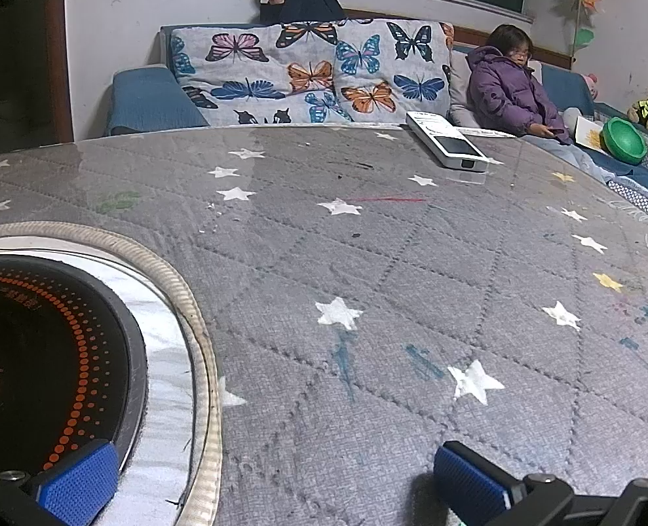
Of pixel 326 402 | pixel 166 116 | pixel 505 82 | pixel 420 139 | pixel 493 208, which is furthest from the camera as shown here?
pixel 505 82

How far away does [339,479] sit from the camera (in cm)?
13.7

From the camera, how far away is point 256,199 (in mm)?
309

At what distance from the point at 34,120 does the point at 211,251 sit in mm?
3199

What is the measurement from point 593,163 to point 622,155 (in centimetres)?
41.6

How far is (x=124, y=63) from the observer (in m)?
1.64

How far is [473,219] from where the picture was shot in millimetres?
324

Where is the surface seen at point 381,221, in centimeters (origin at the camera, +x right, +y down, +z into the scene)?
(3.5, -2.6, 30.0)

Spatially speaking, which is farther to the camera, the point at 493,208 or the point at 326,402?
the point at 493,208

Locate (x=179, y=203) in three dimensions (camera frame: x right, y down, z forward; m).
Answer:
(-0.090, -0.039, 0.297)

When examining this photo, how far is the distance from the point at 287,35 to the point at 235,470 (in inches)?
67.43

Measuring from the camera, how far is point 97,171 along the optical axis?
0.34 meters

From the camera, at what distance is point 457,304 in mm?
229

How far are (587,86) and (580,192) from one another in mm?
2559

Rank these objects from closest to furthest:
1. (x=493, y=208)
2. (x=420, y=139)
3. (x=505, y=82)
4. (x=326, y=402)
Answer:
(x=326, y=402), (x=493, y=208), (x=420, y=139), (x=505, y=82)

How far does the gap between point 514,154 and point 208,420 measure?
46.1cm

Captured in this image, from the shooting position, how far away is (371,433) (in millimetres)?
154

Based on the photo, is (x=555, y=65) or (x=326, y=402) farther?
(x=555, y=65)

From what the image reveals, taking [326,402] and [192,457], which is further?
[326,402]

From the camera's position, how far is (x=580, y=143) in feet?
6.69

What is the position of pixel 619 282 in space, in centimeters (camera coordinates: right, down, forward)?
(19.5, 0.6, 27.8)

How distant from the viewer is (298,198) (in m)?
0.32

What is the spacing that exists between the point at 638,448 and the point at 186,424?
0.582ft
